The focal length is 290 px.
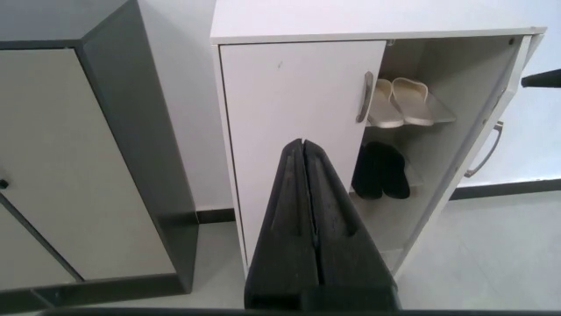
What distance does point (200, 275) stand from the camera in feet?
3.10

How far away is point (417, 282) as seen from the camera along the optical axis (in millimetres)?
955

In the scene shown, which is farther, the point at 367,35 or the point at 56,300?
the point at 56,300

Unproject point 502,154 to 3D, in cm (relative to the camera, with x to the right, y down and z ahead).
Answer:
(86.4, -3.2, 109.6)

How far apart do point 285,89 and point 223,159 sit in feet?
1.60

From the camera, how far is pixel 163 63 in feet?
2.28

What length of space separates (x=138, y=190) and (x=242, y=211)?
0.22 m

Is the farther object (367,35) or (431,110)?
(431,110)

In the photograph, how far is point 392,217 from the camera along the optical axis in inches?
37.18

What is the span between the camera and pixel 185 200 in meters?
0.91

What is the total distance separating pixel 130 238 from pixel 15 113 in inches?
13.80

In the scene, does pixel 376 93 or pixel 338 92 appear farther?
pixel 376 93

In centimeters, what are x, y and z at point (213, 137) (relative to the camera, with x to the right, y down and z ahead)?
(-20.0, -7.5, 85.4)

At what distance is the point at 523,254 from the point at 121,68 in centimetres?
139.4

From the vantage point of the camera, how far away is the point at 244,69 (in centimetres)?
44.5

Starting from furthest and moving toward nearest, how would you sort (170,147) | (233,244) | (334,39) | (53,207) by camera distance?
(233,244), (170,147), (53,207), (334,39)

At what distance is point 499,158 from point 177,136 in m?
1.20

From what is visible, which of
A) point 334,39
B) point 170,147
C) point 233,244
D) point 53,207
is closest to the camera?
point 334,39

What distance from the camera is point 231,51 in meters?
0.42

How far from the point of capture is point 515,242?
3.510 ft

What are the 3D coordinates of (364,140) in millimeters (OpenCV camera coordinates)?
(260, -69, 881)

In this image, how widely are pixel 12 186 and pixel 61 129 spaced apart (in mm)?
185

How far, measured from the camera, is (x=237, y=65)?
43.9 cm
